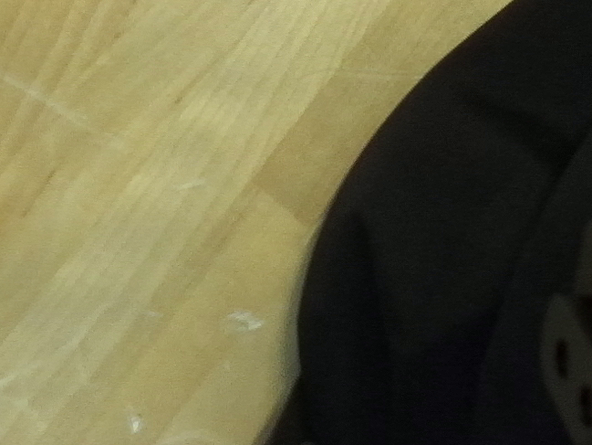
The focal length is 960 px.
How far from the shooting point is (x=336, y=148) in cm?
28.4

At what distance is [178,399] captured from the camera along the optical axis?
0.279 m

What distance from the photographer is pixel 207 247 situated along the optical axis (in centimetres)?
27.2

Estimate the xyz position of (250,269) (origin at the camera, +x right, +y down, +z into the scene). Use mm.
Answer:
(-13, 14, 280)

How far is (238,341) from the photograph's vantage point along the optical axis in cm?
28.4

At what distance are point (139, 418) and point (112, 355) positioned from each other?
22mm

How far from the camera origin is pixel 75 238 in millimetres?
254

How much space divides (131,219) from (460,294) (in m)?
0.093

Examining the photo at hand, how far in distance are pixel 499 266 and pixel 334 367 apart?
5.5 centimetres

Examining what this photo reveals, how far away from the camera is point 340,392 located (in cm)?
27.8

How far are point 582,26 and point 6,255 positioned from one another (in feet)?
0.576

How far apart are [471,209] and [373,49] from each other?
54mm

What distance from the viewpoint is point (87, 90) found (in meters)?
0.247

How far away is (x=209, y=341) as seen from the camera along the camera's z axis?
0.279 meters

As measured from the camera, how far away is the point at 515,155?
0.275 m

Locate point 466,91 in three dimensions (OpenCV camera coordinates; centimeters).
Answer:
(4.9, -3.7, 28.2)

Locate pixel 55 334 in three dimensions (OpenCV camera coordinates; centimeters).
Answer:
(-6.6, 3.1, 25.7)
